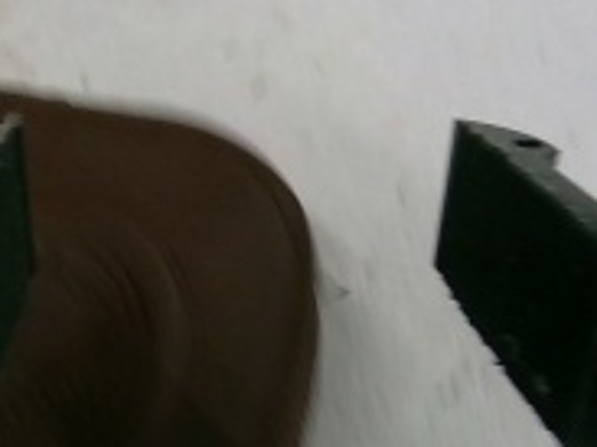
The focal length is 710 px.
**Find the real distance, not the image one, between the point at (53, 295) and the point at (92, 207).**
Looks like 2.3 centimetres.

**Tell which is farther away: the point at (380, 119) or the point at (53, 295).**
Probably the point at (380, 119).

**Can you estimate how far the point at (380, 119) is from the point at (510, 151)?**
7.2 centimetres

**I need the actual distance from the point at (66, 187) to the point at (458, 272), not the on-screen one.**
Approximately 9.0 centimetres.

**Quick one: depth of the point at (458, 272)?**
Its depth is about 10.6 centimetres.

